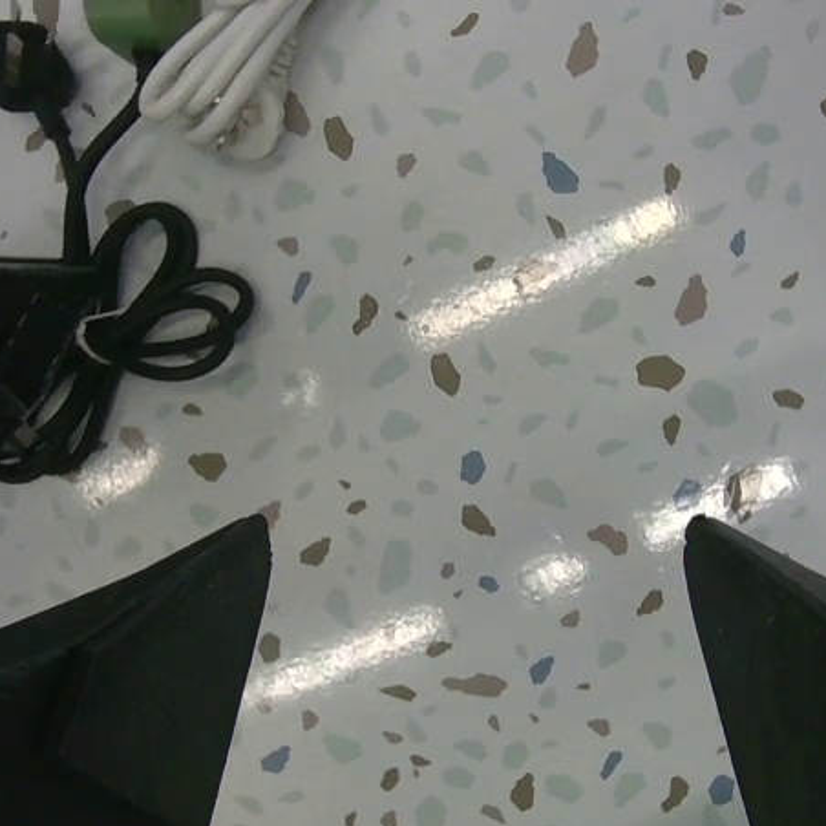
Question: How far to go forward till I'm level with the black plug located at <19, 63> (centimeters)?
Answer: The approach-axis offset between the TCP and the black plug located at <19, 63> is 25.2 centimeters.

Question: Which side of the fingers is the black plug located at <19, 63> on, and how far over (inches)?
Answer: For the fingers to line up with the black plug located at <19, 63>, the hand should shift 8.1 inches to the left.

